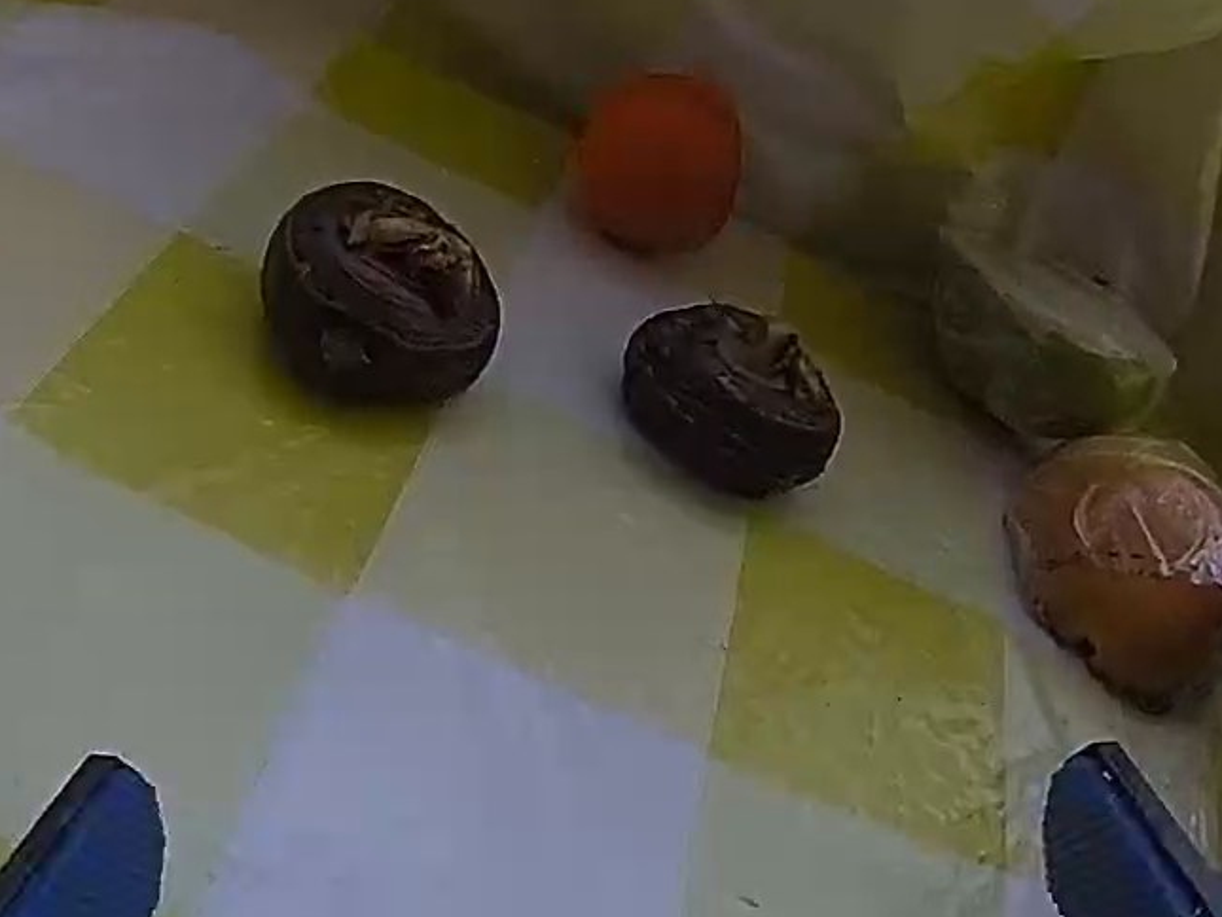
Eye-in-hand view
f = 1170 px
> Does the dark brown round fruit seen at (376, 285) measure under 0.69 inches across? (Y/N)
N
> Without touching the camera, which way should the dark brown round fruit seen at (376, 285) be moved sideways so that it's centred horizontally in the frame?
right
